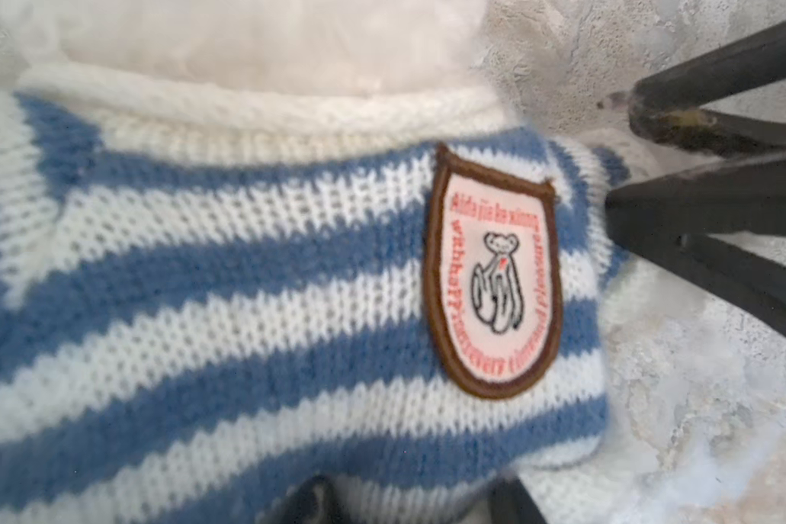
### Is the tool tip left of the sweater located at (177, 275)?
no

